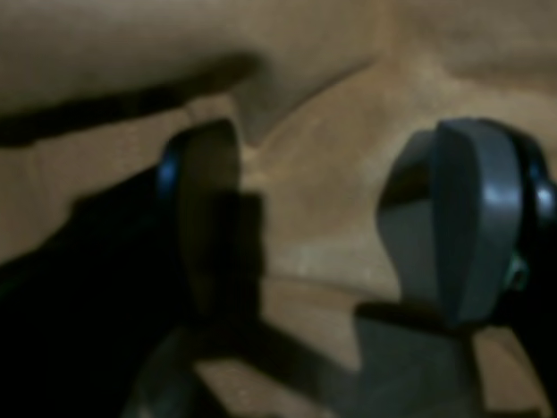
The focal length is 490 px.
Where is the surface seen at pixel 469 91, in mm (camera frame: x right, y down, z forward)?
(47, -29, 112)

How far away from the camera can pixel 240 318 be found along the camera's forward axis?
11.0cm

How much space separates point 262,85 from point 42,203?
0.167 ft

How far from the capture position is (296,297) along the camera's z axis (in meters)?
0.11

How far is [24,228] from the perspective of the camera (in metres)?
0.11

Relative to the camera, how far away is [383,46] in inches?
4.25

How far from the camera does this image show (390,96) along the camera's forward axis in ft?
0.36

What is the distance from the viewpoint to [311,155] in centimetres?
10.8

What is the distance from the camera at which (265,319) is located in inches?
4.34

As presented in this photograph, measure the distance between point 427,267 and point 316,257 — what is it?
0.084 feet

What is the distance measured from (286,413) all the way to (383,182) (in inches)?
2.18

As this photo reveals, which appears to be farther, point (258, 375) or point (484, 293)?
point (258, 375)

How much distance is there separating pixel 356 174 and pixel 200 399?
0.192 ft

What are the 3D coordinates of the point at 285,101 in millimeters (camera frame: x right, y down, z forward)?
(2, -23, 104)

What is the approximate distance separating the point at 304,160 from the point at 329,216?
0.01 m

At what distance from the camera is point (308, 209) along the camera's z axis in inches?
4.28

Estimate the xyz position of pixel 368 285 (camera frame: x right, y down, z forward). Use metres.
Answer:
(0.021, 0.017, 0.108)

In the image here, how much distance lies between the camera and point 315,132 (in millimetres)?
108

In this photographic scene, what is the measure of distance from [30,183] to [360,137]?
0.07 meters

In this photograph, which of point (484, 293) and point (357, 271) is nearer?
point (484, 293)
